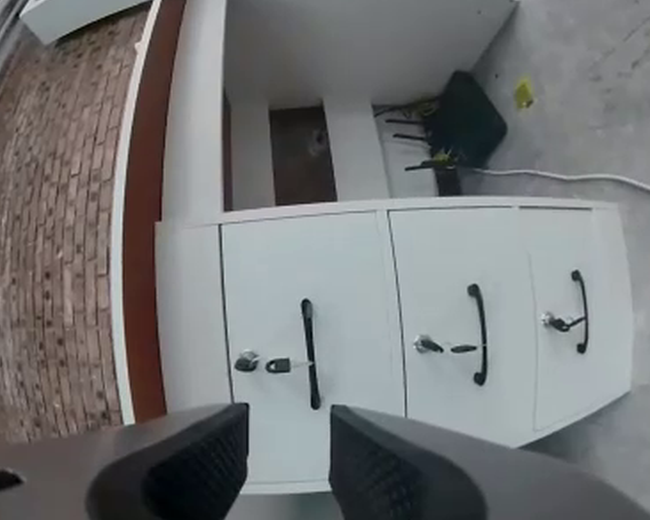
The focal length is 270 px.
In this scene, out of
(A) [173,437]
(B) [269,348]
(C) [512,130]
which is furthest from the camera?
(C) [512,130]

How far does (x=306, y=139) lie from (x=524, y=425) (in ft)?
2.955

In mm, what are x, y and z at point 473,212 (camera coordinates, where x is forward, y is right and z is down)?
(306, 178, -58)

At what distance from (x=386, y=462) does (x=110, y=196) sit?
3.689ft

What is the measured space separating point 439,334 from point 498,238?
5.47 inches

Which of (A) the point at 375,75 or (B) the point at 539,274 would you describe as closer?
(B) the point at 539,274

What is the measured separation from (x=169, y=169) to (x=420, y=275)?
325 millimetres

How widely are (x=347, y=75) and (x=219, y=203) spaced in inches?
24.80

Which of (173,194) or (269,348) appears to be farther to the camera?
(173,194)

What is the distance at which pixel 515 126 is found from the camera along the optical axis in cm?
56.5

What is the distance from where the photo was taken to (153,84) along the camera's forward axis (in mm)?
269

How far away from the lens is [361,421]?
91 mm

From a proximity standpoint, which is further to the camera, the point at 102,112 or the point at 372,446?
the point at 102,112

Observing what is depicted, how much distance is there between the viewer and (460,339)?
28.0cm

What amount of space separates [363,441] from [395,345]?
20.4 centimetres

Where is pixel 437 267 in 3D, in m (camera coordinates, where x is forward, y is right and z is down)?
(0.291, 0.125, 0.007)

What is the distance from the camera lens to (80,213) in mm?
777

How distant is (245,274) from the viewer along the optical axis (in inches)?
10.81

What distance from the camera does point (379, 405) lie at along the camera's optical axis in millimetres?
263

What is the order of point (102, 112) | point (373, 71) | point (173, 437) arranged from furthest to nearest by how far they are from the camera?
point (102, 112) → point (373, 71) → point (173, 437)

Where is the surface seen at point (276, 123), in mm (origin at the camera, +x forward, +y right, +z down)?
(822, -152, -450)

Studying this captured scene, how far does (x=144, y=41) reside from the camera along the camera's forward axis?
24.6cm

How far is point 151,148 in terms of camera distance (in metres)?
0.271
